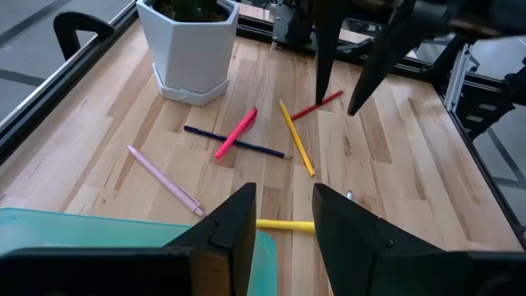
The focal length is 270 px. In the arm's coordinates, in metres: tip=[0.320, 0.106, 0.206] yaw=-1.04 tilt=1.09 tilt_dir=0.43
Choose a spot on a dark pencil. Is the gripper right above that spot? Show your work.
Dark pencil: pixel (189, 128)
Spot straight below the gripper: below the image
Gap right in the image ~ -0.090 m
Gap up in the image ~ 0.240 m
Image right, in the arm's axes = (cos(yaw), sin(yaw)) = (cos(-1.04), sin(-1.04)) = (0.506, -0.862)
Image up, in the arm's axes = (-sin(yaw), cos(yaw)) = (0.862, 0.506)
Move = gap right * image right + gap up * image up = -0.090 * (0.506, -0.862) + 0.240 * (0.862, 0.506) = (0.161, 0.199) m
New position = tip + move = (0.320, 0.106) + (0.161, 0.199) = (0.481, 0.305) m
Distance to move = sqrt(0.161**2 + 0.199**2) = 0.256 m
Lined up (within 0.02 m)? 0.256 >= 0.02, so no
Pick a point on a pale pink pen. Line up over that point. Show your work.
Pale pink pen: pixel (177, 191)
Spot straight below the gripper: below the image
Gap right in the image ~ -0.084 m
Gap up in the image ~ 0.128 m
Image right, in the arm's axes = (cos(yaw), sin(yaw)) = (cos(-1.04), sin(-1.04)) = (0.506, -0.862)
Image up, in the arm's axes = (-sin(yaw), cos(yaw)) = (0.862, 0.506)
Move = gap right * image right + gap up * image up = -0.084 * (0.506, -0.862) + 0.128 * (0.862, 0.506) = (0.068, 0.137) m
New position = tip + move = (0.320, 0.106) + (0.068, 0.137) = (0.388, 0.243) m
Distance to move = sqrt(0.068**2 + 0.137**2) = 0.153 m
Lined up before moving (within 0.02 m)? 0.153 >= 0.02, so no
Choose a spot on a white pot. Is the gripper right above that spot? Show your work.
White pot: pixel (191, 46)
Spot straight below the gripper: below the image
Gap right in the image ~ -0.096 m
Gap up in the image ~ 0.295 m
Image right, in the arm's axes = (cos(yaw), sin(yaw)) = (cos(-1.04), sin(-1.04)) = (0.506, -0.862)
Image up, in the arm's axes = (-sin(yaw), cos(yaw)) = (0.862, 0.506)
Move = gap right * image right + gap up * image up = -0.096 * (0.506, -0.862) + 0.295 * (0.862, 0.506) = (0.206, 0.232) m
New position = tip + move = (0.320, 0.106) + (0.206, 0.232) = (0.526, 0.338) m
Distance to move = sqrt(0.206**2 + 0.232**2) = 0.310 m
Lined up (within 0.02 m)? 0.310 >= 0.02, so no
